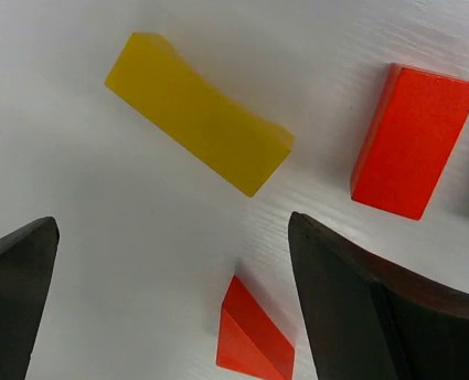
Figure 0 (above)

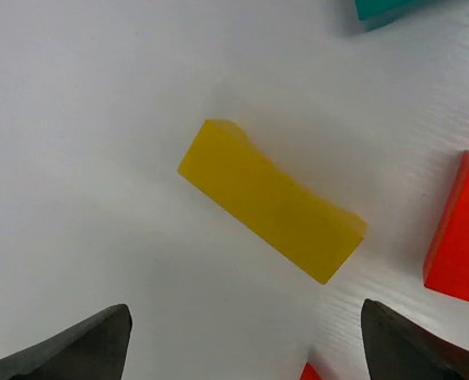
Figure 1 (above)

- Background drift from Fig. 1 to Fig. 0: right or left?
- Left
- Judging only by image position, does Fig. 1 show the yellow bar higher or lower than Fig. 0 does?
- Lower
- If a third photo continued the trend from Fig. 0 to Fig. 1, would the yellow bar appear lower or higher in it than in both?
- Lower
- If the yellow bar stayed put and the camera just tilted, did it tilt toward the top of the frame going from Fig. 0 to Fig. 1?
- Yes
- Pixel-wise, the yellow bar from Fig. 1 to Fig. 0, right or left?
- Left
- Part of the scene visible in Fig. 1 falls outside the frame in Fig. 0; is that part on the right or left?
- Left
